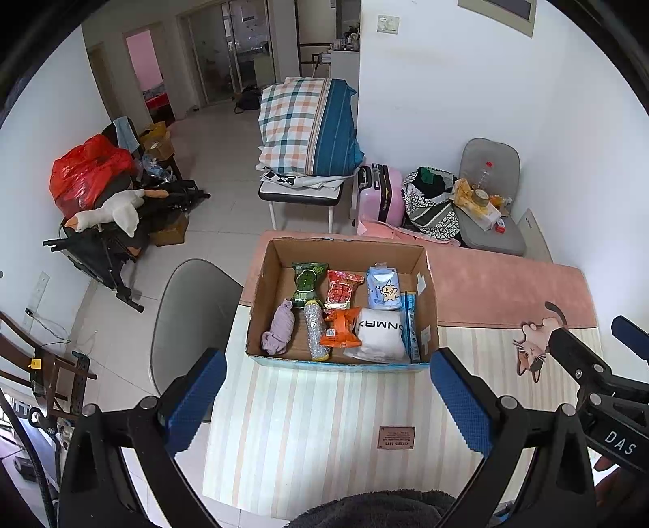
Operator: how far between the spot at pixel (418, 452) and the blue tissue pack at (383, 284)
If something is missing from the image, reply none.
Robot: 378 mm
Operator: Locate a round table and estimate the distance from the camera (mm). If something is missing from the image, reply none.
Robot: none
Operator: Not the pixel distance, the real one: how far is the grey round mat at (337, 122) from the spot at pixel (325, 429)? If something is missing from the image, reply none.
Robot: none
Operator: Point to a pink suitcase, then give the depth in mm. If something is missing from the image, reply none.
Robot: (379, 195), 1119 mm
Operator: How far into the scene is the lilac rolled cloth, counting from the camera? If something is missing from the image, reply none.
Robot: 480 mm
